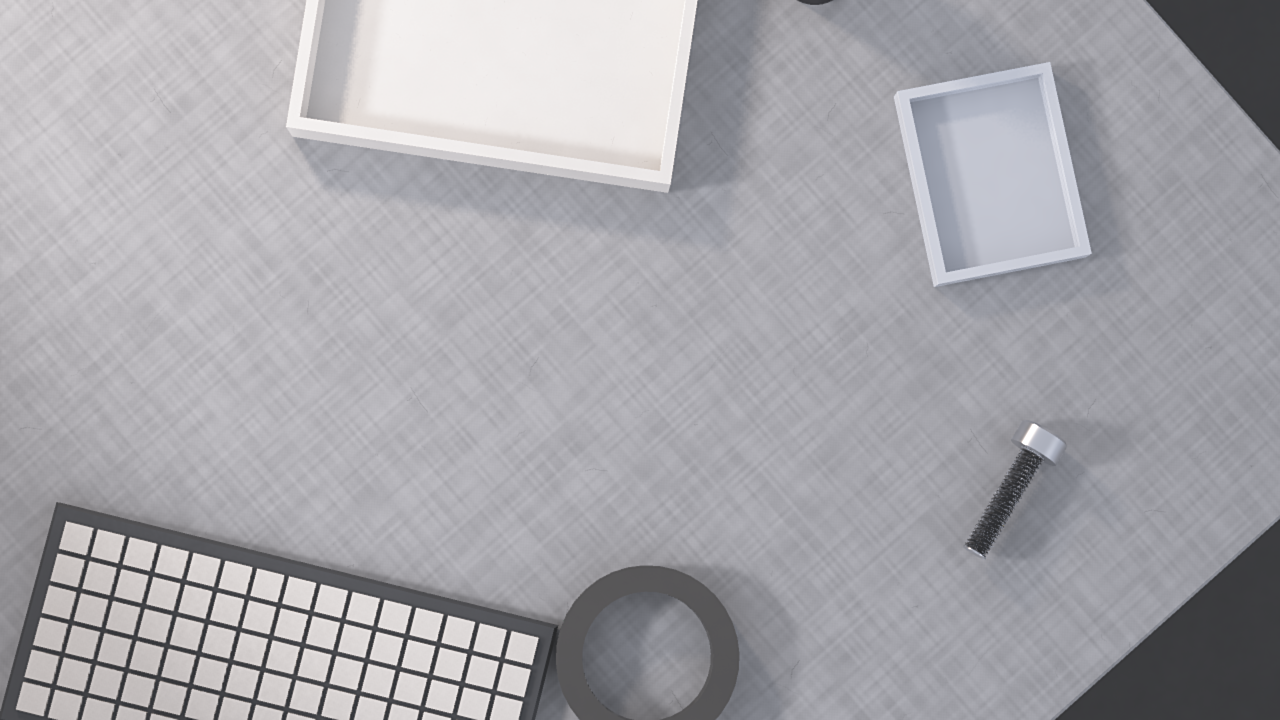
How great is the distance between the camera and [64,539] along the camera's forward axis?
4.448ft

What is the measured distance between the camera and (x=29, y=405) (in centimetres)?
137.9

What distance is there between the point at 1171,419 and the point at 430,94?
0.484m

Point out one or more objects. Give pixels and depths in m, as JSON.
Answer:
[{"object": "bolt", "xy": [1015, 482], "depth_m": 1.372}, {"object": "keyboard", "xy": [252, 637], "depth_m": 1.354}]

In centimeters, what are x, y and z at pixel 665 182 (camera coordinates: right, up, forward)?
(1.5, 10.4, 137.1)

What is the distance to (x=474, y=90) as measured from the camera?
1.401 metres

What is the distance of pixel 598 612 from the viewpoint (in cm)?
135.5

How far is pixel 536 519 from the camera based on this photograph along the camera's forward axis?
1382mm

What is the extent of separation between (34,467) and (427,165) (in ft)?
0.957

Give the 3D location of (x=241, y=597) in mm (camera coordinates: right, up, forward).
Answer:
(-231, -138, 1359)

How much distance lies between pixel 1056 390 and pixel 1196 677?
3.261 ft

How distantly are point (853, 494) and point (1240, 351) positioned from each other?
249mm

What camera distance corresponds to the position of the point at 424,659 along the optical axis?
135.6cm

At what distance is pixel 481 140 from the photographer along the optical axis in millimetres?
1398

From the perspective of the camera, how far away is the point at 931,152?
140.6 cm
